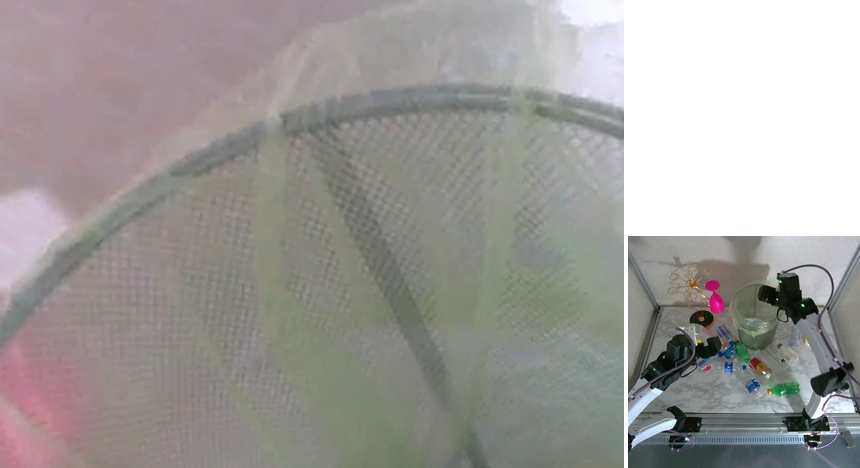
What is the distance between the camera and point x=502, y=302? Report lengths in cm.
Answer:
31.1
Determine whether point x=31, y=358 is located at a distance greater than 60 centimetres from the camera.
Answer:
no
Give me the depth of point x=474, y=207. Report lengths in cm.
Answer:
27.5
Between point x=169, y=94 and point x=353, y=449, what's closest to the camera?
Answer:
point x=353, y=449
I want the one farther from the camera, point x=556, y=147 or point x=260, y=96.
Answer:
point x=260, y=96
How far is point x=169, y=94 from point x=31, y=358? Report lengths in cm.
Answer:
23.3
